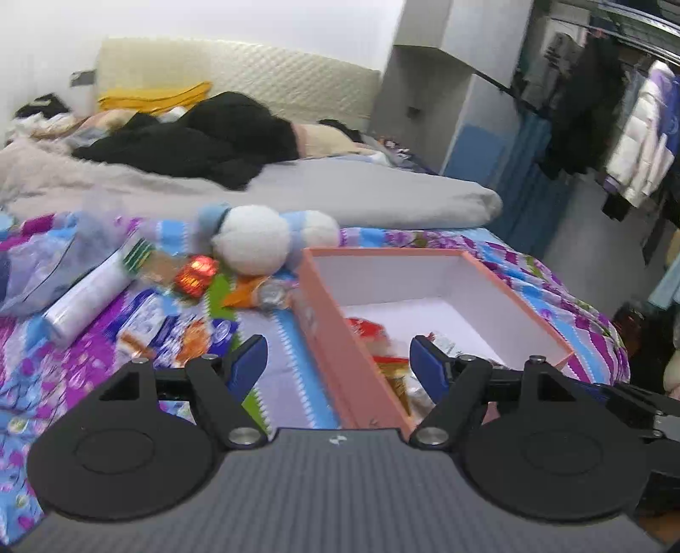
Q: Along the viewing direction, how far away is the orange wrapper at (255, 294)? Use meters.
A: 0.481
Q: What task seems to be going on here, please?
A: It seems that small packaged items are being sorted into or out of an open box.
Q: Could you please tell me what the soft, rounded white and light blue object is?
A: It looks like a soft plush toy or cushion.
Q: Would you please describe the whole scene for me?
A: This is a bedroom with a colourful patterned cover in front, holding several packets and an open pink box. Behind it is a bed with rumpled bedding and a padded headboard, and clothes hang on a rail at the right. A dark gripper with blue-tipped fingers fills the bottom of the view.
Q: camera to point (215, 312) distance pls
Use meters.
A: 0.460
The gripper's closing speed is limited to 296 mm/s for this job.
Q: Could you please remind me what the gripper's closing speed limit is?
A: 296 mm/s
